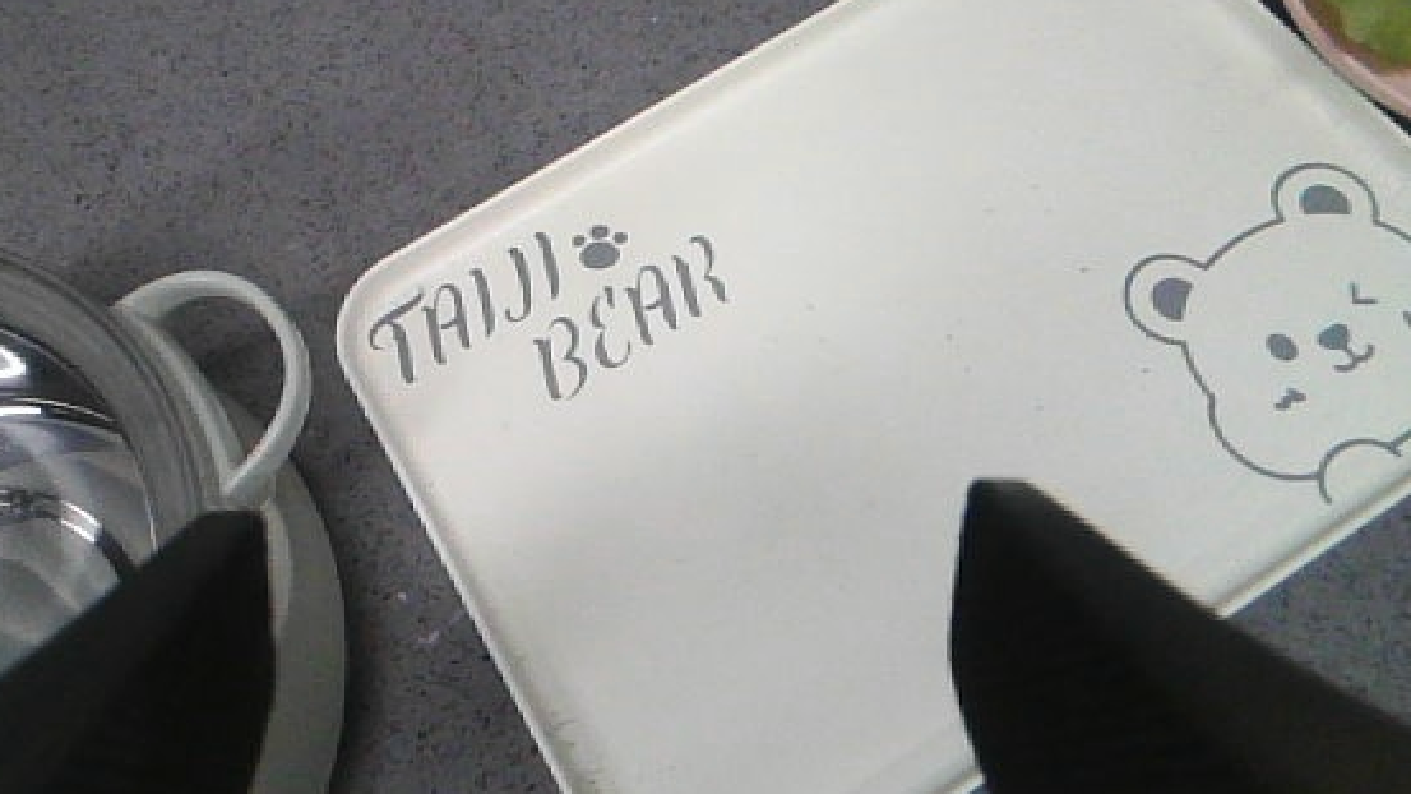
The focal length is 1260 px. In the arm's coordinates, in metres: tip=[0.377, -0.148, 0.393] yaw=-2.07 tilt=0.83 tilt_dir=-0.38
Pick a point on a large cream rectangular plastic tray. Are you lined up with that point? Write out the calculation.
Large cream rectangular plastic tray: pixel (690, 460)
Going straight down, the gripper lands at: (704, 772)
Error right in the picture ≈ -0.003 m
Error up in the picture ≈ 0.103 m
Picture right, in the arm's axes = (cos(yaw), sin(yaw)) = (cos(-2.07), sin(-2.07)) = (-0.479, -0.878)
Picture up, in the arm's axes = (-sin(yaw), cos(yaw)) = (0.878, -0.479)
Move = error right · picture right + error up · picture up = -0.003 · (-0.479, -0.878) + 0.103 · (0.878, -0.479) = (0.092, -0.047) m
New position = tip + move = (0.377, -0.148) + (0.092, -0.047) = (0.469, -0.195) m
Distance to move = √(0.092² + (-0.047)²) = 0.103 m
Lined up (within 0.02 m)? 0.103 ≥ 0.02, so no
